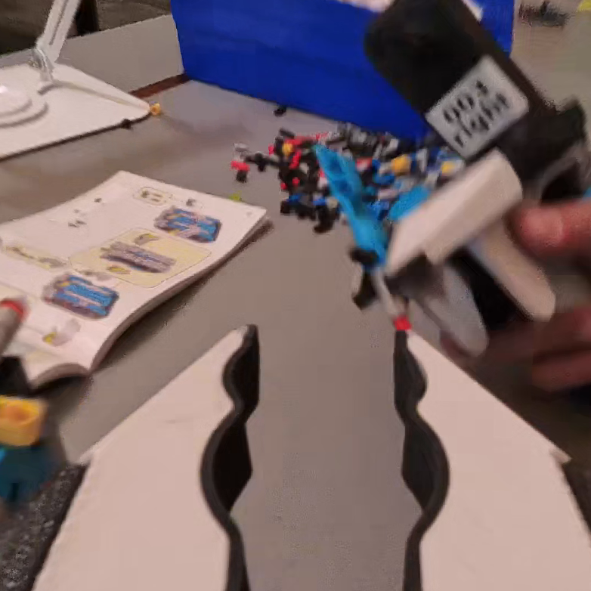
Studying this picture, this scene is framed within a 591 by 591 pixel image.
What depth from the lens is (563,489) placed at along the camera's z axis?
0.269ft

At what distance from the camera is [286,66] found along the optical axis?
610mm

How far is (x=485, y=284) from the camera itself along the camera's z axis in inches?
10.02

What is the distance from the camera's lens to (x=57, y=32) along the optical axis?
0.582 m

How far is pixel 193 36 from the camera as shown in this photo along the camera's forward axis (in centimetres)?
64.8

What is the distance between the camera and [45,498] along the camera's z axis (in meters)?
0.085

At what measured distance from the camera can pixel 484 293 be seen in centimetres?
25.4
